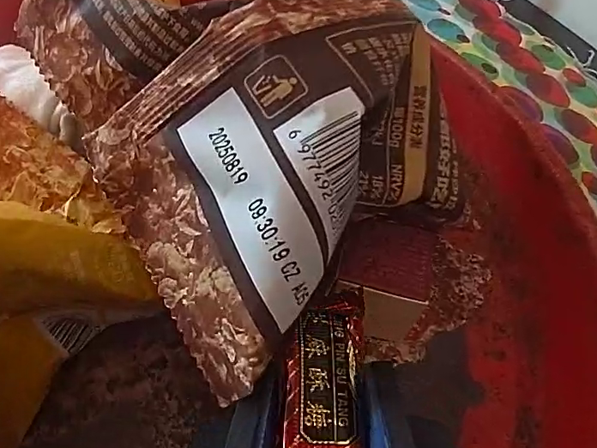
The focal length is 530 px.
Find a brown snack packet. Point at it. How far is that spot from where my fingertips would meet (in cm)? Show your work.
Where the fingertips would meet: at (323, 391), depth ≈ 12.9 cm
Brown snack packet: at (227, 168), depth ≈ 10.3 cm
Ahead = object depth − fingertip depth = 10.3 − 12.9 = -2.6 cm
Right of the fingertips ≈ -1.9 cm
Down from the fingertips ≈ -5.2 cm
Straight-line distance = √(ahead² + right² + down²) = √((-2.6)² + (-1.9)² + (-5.2)²) = 6.1 cm
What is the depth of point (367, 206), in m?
0.13
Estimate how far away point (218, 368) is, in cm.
10.3
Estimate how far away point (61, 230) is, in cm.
12.1
